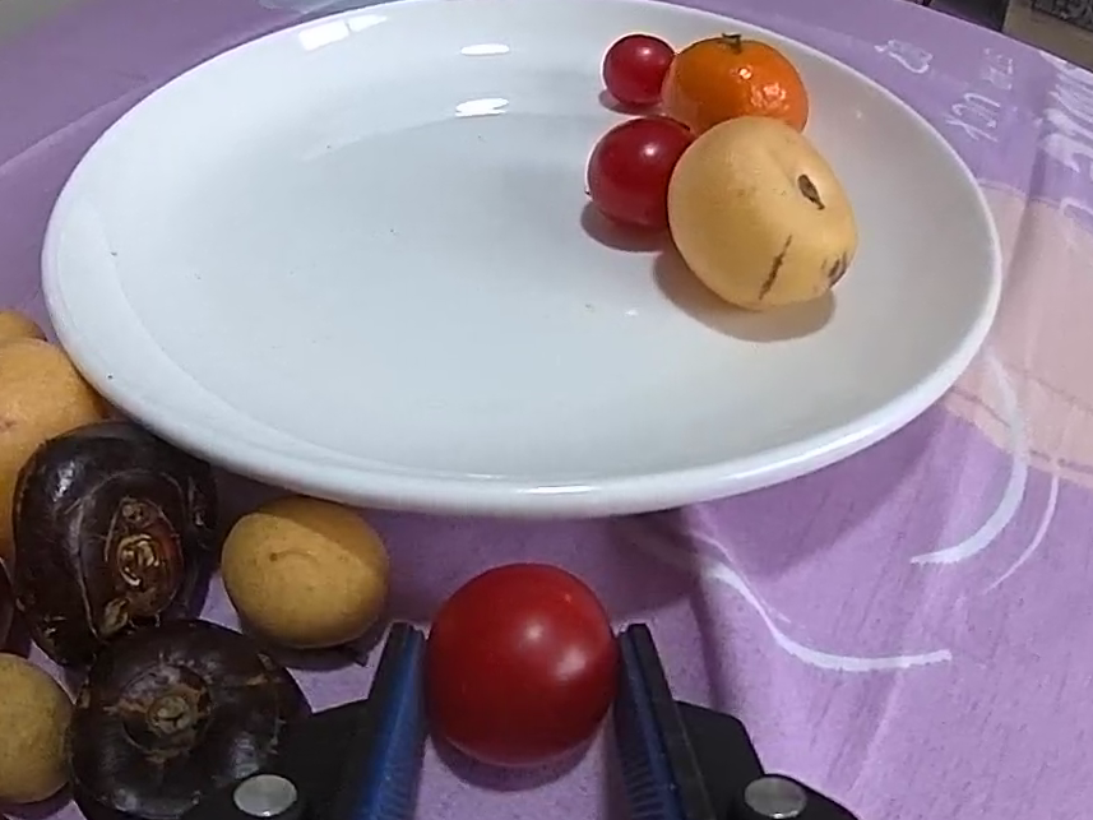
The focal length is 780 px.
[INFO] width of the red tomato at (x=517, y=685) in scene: 2.8 centimeters
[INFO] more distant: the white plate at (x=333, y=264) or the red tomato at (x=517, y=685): the white plate
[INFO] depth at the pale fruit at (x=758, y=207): 16.2 centimeters
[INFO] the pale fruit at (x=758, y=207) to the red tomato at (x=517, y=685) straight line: 11.6 centimeters
